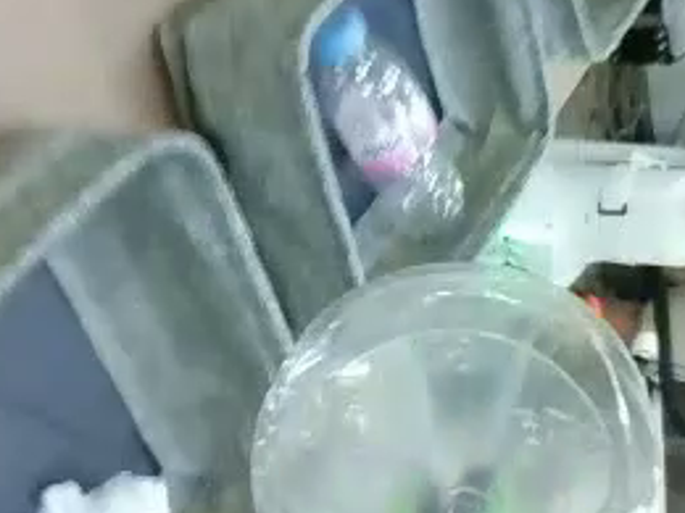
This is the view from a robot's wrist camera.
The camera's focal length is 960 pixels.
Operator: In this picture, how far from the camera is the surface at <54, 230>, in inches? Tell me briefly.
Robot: About 12.0 inches.
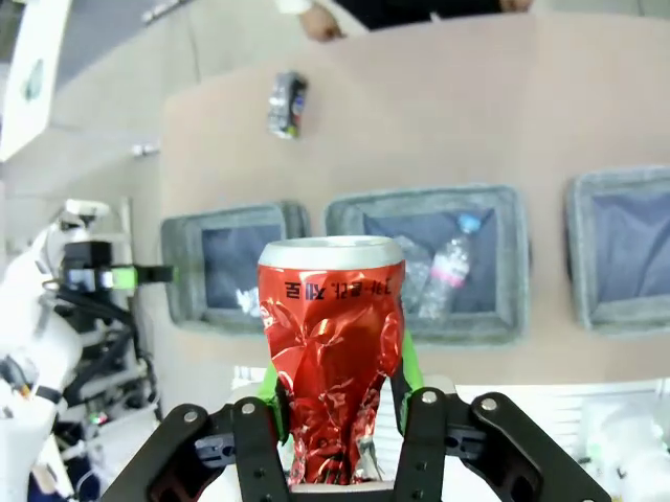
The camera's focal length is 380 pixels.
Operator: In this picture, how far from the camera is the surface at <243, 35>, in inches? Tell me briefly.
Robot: About 68.7 inches.
